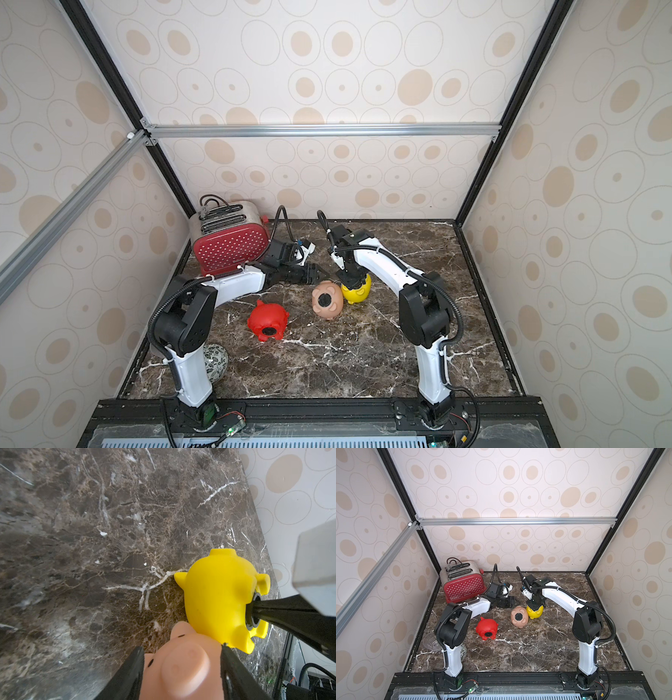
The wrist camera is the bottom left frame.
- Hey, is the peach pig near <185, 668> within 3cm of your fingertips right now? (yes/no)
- yes
